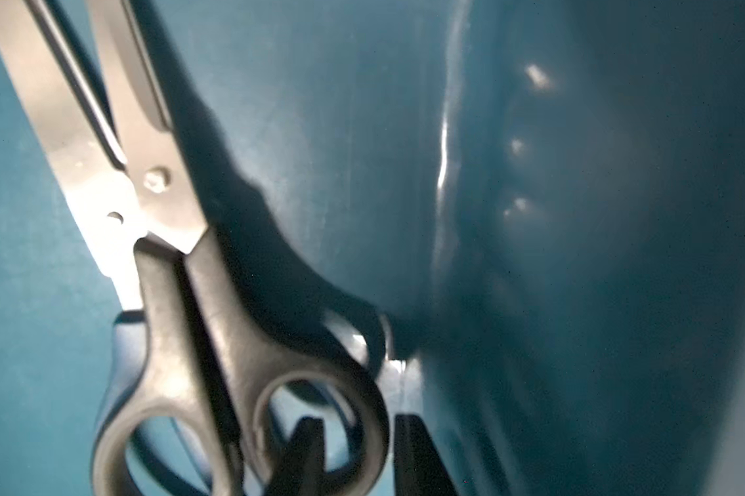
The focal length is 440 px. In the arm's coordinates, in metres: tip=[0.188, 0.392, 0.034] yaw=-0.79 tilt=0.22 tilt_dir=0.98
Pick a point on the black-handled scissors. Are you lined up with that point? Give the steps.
Black-handled scissors: pixel (113, 155)
Spot straight below the gripper: (343, 451)
Error right in the image: about -0.053 m
Error up in the image: about 0.057 m
Image right, in the arm's axes = (cos(yaw), sin(yaw)) = (cos(-0.79), sin(-0.79)) = (0.704, -0.710)
Image up, in the arm's axes = (-sin(yaw), cos(yaw)) = (0.710, 0.704)
Move = error right * image right + error up * image up = -0.053 * (0.704, -0.710) + 0.057 * (0.710, 0.704) = (0.003, 0.078) m
New position = tip + move = (0.188, 0.392) + (0.003, 0.078) = (0.191, 0.470) m
Distance to move = sqrt(0.003^2 + 0.078^2) = 0.078 m
Lined up (within 0.02 m)? 0.078 >= 0.02, so no
